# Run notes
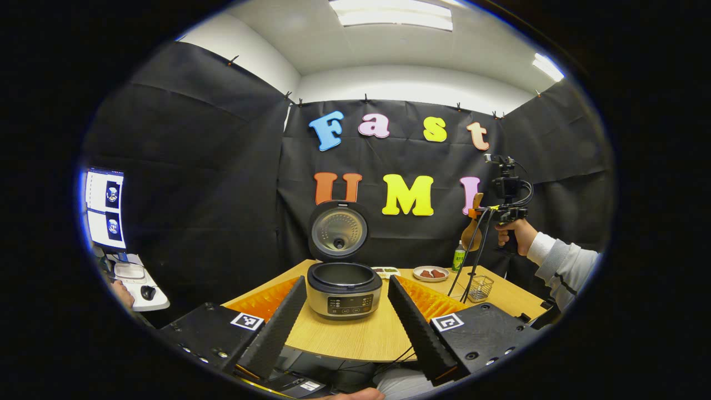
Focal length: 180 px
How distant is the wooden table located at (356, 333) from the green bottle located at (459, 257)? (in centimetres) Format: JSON {"estimate_cm": 71.0}
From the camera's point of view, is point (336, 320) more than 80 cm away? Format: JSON {"estimate": false}
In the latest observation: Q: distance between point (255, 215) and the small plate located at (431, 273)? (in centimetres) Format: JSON {"estimate_cm": 104.7}
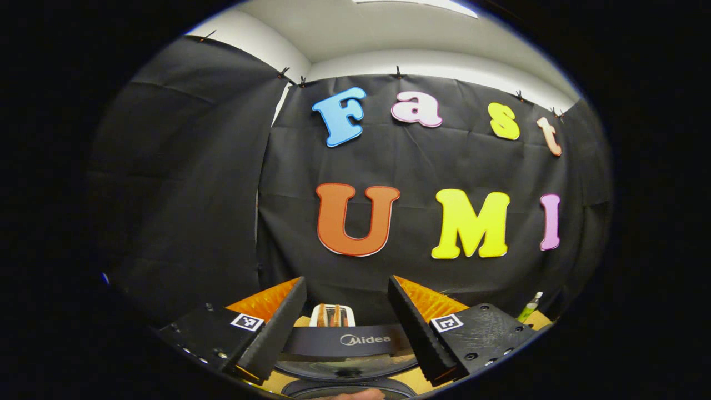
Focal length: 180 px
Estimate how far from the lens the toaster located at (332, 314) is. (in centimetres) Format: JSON {"estimate_cm": 40.4}
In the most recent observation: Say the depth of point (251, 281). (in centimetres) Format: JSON {"estimate_cm": 59.7}
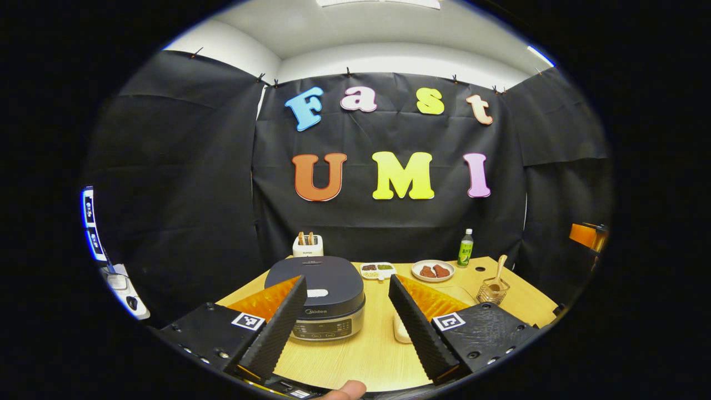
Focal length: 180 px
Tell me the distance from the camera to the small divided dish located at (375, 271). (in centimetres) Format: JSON {"estimate_cm": 70.0}
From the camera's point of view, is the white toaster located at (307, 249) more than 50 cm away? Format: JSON {"estimate": true}
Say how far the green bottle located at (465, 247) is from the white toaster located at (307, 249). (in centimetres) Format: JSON {"estimate_cm": 67.4}
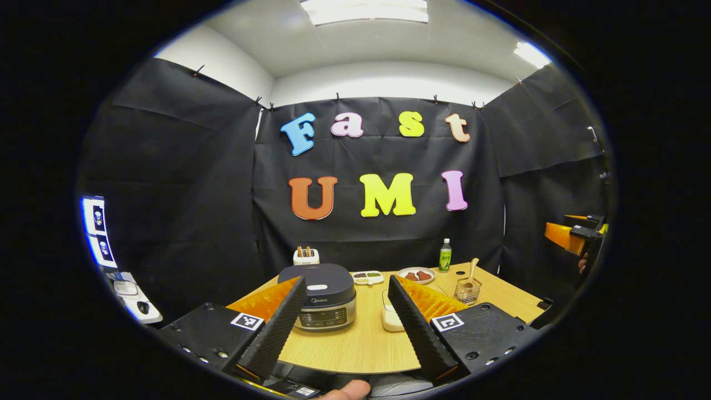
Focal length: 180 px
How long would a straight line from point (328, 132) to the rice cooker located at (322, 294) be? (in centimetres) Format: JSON {"estimate_cm": 110.8}
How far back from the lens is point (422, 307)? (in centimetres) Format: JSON {"estimate_cm": 8.6}
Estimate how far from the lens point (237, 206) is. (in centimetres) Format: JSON {"estimate_cm": 91.3}
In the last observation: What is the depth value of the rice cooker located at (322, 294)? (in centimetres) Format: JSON {"estimate_cm": 34.8}
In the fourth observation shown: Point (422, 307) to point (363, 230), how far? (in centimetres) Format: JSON {"estimate_cm": 95.6}
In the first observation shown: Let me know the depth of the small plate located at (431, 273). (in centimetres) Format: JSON {"estimate_cm": 75.8}
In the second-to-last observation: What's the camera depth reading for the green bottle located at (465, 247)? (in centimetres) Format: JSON {"estimate_cm": 64.5}
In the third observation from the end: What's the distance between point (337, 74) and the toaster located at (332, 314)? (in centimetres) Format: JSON {"estimate_cm": 142.5}
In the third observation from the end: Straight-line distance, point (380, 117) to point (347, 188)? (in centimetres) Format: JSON {"estimate_cm": 40.4}
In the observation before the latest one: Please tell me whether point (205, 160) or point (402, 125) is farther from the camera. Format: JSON {"estimate": "point (402, 125)"}
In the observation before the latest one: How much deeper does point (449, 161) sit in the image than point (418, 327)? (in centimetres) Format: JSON {"estimate_cm": 79.2}
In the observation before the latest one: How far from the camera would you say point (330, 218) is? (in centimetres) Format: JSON {"estimate_cm": 93.3}
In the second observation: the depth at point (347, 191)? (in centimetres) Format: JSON {"estimate_cm": 68.1}
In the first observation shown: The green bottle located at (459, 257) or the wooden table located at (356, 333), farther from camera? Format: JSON {"estimate": "green bottle"}
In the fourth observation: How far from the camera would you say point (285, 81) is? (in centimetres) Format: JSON {"estimate_cm": 146.3}
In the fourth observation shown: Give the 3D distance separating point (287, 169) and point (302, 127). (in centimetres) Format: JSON {"estimate_cm": 38.3}
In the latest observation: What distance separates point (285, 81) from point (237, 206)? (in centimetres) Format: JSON {"estimate_cm": 168.7}
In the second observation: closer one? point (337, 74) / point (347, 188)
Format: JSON {"estimate": "point (347, 188)"}
